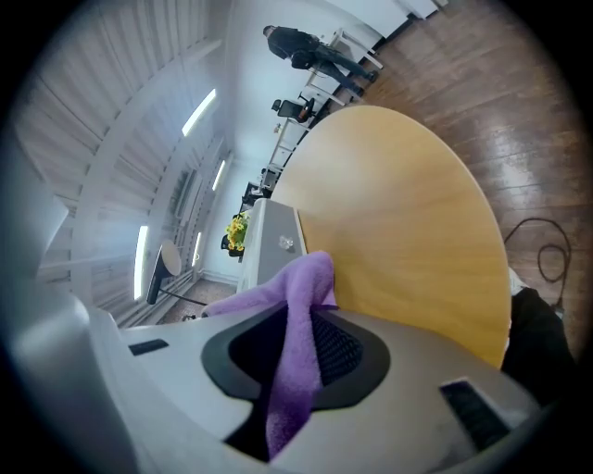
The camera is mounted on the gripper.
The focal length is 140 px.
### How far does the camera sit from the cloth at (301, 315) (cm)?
9.8

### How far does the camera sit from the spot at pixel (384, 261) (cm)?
8.7

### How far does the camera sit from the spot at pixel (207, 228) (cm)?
471.5

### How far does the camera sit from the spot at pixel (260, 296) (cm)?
11.4

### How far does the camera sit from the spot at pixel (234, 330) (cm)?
6.1

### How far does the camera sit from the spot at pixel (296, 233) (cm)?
20.5

